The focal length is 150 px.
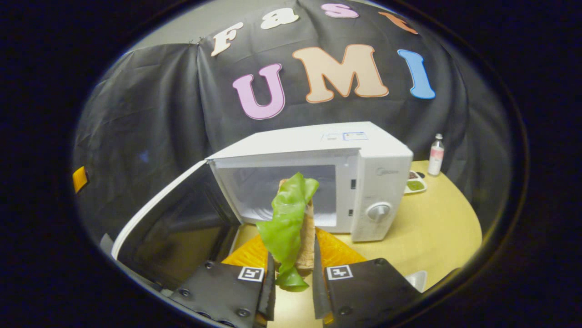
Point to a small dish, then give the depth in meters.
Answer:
(414, 184), 0.391 meters

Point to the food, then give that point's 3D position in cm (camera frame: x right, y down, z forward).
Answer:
(288, 219), at (-0.3, 4.4, 10.3)

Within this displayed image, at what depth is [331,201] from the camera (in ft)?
1.265

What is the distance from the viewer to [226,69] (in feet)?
1.743

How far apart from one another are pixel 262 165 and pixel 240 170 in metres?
0.166

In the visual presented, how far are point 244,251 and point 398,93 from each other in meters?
0.716

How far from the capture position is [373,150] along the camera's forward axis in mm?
183

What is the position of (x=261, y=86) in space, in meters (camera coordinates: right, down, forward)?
(-0.146, -0.427, 0.581)

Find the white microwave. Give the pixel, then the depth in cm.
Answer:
[318, 150], 22.5 cm

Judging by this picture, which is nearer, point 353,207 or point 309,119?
point 353,207

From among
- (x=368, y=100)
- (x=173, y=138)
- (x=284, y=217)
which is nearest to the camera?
(x=284, y=217)

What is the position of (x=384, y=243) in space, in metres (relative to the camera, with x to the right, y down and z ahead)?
(0.222, 0.209, 0.253)

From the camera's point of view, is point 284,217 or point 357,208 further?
point 357,208

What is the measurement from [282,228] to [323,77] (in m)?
0.626

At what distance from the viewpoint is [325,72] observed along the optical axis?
1.556 ft

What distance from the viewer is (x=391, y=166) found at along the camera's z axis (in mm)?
177

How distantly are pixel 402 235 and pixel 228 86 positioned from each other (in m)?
0.977

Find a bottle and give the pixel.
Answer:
(436,154)

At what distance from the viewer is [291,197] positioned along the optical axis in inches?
4.83

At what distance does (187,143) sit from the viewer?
26.60 inches

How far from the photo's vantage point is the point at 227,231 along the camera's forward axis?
0.314 m
